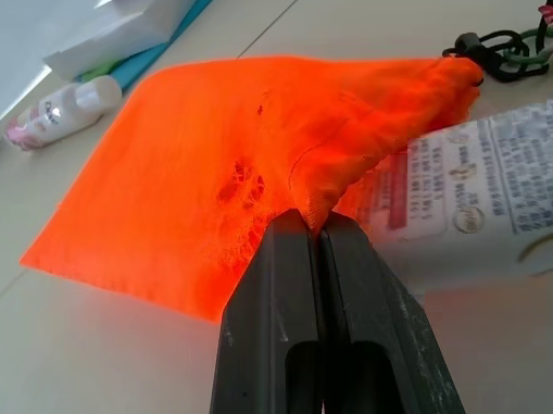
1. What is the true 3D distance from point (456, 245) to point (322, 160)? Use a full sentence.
The distance separating point (456, 245) and point (322, 160) is roughly 3.8 centimetres.
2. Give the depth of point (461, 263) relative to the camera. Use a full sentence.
Seen from the camera, point (461, 263) lies at a depth of 10.0 centimetres.
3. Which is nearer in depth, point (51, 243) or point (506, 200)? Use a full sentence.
Looking at point (51, 243) and point (506, 200), what sits nearer the lens is point (506, 200).
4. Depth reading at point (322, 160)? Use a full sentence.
Point (322, 160) has a depth from the camera of 11.1 centimetres.
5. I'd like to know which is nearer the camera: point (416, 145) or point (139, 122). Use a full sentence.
In the comparison between point (416, 145) and point (139, 122), the closer to the camera is point (416, 145).
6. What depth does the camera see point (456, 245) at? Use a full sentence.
Point (456, 245) sits 9.9 centimetres from the camera.
